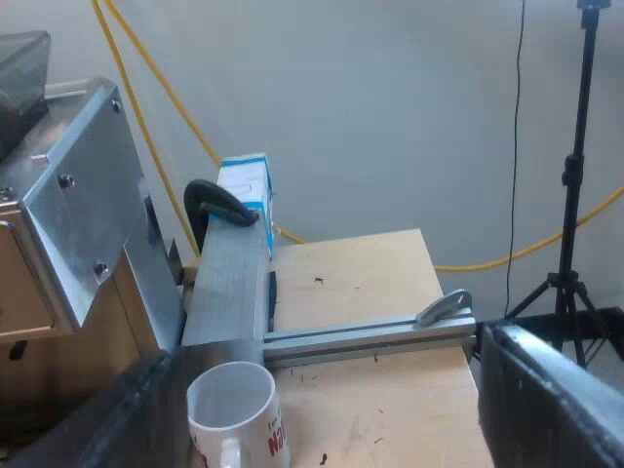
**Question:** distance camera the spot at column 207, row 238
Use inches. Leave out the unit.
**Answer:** 31.8

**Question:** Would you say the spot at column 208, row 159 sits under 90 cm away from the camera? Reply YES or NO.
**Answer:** NO

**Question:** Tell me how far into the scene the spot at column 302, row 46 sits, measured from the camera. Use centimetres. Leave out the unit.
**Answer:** 128.3

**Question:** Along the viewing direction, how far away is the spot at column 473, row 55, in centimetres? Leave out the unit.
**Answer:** 131.2

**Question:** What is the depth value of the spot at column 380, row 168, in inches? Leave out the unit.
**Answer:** 57.0

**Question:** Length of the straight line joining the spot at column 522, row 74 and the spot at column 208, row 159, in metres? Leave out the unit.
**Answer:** 0.737

